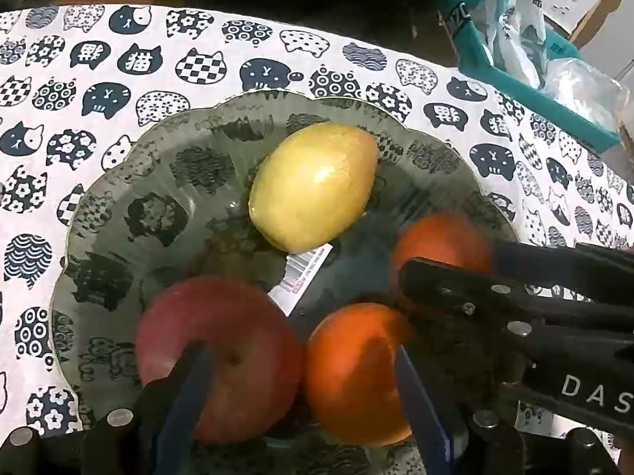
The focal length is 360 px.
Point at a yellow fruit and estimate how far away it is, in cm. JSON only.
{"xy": [311, 189], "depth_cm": 17.4}
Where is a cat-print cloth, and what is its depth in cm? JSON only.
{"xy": [36, 101], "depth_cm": 21.3}
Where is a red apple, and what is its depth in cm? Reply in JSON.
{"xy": [256, 348], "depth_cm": 13.5}
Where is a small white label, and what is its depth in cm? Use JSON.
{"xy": [301, 268], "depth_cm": 21.5}
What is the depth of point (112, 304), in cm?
18.5
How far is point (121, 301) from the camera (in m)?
0.188
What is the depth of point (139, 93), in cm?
23.6
